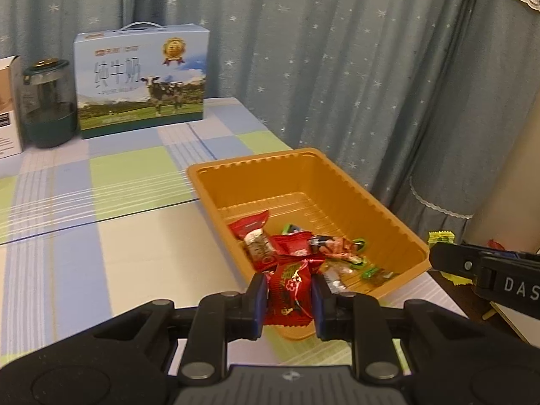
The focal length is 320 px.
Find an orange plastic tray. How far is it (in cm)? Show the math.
Location: (383, 215)
Edge pixels: (202, 205), (413, 232)
Size in pixels = sqrt((413 - 202)**2 + (232 - 205)**2) = 213 px
True size ~ 25.6 cm
Distance from the camera = focal length * true size / size in pixels = 320 * 25.6 / 213 = 38.5 cm
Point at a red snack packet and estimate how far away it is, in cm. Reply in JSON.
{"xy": [289, 296], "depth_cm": 13.4}
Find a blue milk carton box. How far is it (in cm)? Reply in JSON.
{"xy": [141, 81], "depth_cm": 53.8}
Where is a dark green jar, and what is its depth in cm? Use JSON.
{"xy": [48, 104], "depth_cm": 43.7}
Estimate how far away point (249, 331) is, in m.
0.09
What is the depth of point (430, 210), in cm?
130.1
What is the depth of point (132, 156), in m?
0.51
